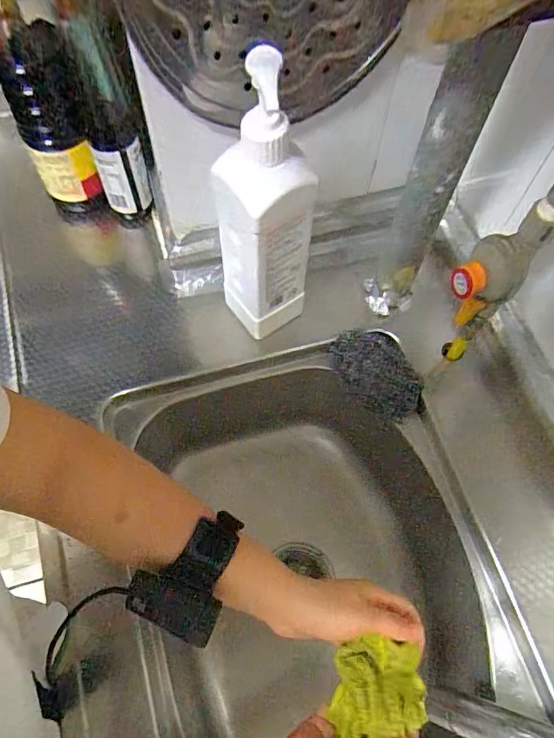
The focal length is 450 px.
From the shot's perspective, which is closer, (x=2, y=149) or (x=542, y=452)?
(x=542, y=452)

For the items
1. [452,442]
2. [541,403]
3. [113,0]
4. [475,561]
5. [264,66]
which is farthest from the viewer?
[452,442]

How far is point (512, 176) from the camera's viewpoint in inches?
23.59

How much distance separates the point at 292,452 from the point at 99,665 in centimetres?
41.2

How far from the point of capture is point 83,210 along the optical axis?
724 mm

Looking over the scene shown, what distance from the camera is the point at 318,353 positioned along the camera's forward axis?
613mm

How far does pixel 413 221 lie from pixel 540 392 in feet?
0.830

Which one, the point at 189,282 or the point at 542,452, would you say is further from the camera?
the point at 189,282

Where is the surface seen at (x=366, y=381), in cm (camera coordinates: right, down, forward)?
(11.2, 2.7, 59.7)

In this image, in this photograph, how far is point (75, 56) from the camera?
61.8cm

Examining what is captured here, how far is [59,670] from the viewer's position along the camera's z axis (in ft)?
1.316

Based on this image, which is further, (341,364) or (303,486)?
(303,486)

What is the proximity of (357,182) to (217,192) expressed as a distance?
20.2 centimetres

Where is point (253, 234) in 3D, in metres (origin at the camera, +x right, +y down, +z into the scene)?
(-0.026, -0.118, 0.475)

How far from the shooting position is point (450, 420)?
0.633 metres

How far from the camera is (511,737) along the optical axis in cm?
19.7

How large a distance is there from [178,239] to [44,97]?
22.9cm

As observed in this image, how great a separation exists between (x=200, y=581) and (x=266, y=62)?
0.399 metres

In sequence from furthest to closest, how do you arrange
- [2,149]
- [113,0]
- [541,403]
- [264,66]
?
1. [2,149]
2. [541,403]
3. [113,0]
4. [264,66]

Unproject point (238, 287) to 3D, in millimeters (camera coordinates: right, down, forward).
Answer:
(-49, -85, 569)

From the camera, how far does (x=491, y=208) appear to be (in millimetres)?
641

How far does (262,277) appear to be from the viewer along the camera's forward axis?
0.524m

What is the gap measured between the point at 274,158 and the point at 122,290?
0.473m
